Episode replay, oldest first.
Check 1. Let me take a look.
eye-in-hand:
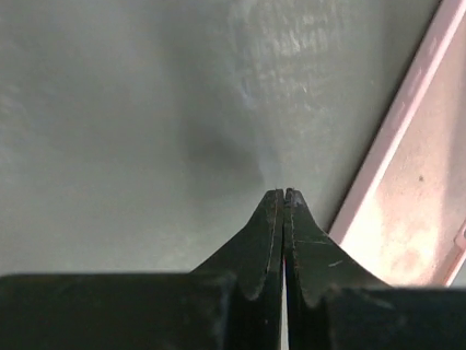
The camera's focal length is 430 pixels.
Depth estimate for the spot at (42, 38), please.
about 120 millimeters

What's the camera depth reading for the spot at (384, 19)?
about 144 millimeters

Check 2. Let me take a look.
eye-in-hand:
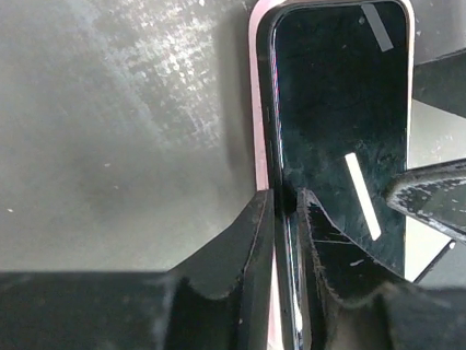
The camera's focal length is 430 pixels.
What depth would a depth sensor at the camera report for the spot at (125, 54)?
about 127 millimeters

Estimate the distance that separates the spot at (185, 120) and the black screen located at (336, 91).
about 53 millimeters

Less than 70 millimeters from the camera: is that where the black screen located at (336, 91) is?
no

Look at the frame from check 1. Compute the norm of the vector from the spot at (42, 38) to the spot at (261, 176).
about 83 millimeters

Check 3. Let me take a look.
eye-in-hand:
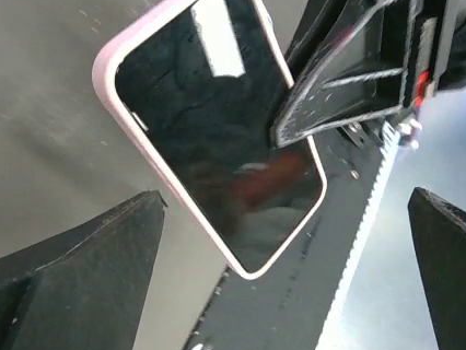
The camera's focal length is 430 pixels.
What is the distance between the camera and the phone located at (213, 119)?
about 182 millimeters

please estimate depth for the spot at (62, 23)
about 288 millimeters

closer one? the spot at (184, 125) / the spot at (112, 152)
the spot at (184, 125)

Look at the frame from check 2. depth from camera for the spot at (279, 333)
about 184 millimeters

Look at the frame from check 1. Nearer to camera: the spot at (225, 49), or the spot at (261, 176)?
the spot at (225, 49)

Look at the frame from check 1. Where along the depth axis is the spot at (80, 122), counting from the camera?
about 133 millimeters

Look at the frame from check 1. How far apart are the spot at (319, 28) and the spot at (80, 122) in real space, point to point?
about 82 millimeters

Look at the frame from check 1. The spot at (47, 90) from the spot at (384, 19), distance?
about 112 millimeters

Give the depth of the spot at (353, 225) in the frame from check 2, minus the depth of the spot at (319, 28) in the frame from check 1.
33 millimeters

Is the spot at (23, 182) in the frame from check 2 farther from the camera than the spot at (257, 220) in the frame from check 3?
no

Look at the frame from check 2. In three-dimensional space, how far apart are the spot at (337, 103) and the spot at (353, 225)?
about 53 millimeters

